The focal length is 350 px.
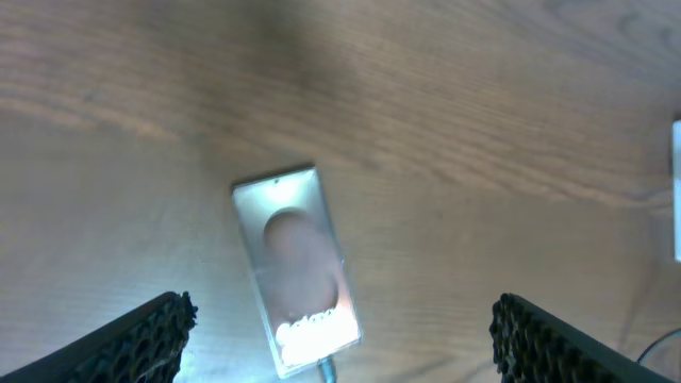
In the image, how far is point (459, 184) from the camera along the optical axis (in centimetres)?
37.1

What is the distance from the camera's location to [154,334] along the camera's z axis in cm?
8.6

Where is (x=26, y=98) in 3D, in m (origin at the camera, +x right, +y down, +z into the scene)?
(-0.229, -0.068, 0.247)

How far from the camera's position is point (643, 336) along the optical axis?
0.454 m

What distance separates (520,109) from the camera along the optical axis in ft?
1.340

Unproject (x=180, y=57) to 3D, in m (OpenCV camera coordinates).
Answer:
(-0.135, -0.111, 0.284)

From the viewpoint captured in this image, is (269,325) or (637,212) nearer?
(269,325)

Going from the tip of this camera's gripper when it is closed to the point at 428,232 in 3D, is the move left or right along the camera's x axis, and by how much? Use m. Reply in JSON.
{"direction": "right", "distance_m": 0.087}

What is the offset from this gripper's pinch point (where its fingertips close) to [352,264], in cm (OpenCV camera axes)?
(1.0, 3.4, 22.9)

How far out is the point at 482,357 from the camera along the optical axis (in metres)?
0.365

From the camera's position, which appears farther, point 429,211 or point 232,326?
point 429,211

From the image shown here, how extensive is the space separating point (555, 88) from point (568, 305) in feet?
0.878

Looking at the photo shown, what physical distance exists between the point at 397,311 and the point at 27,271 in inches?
11.70

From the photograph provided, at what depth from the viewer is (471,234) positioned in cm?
37.2

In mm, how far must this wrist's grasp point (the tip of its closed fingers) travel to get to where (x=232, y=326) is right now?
224

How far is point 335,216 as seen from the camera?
12.64 inches

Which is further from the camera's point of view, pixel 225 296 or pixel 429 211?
pixel 429 211

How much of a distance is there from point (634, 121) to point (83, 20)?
64.6 centimetres

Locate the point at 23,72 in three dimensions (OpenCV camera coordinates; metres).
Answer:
(-0.231, -0.086, 0.248)

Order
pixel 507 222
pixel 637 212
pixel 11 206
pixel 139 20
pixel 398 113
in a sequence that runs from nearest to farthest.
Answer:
pixel 11 206 < pixel 139 20 < pixel 398 113 < pixel 507 222 < pixel 637 212

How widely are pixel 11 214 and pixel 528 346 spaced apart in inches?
12.59

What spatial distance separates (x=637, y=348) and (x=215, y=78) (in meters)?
0.599

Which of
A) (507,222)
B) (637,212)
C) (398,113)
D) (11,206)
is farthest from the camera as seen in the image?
(637,212)

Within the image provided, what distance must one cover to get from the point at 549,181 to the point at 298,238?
12.45 inches

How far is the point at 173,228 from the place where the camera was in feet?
0.901

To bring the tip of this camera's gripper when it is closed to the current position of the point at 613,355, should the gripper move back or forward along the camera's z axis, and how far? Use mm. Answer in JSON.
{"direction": "back", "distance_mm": 31}

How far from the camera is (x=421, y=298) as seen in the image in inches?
13.62
